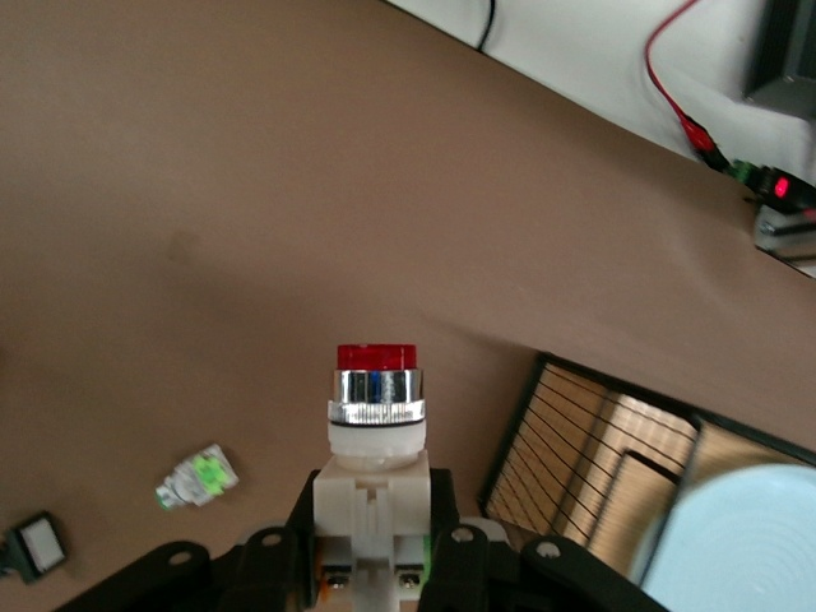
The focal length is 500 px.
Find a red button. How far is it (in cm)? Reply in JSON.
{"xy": [375, 357], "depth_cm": 13.9}
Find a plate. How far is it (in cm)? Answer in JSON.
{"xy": [737, 542], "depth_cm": 31.0}
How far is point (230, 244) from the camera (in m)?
0.448
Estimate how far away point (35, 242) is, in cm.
44.0
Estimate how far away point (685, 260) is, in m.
0.469
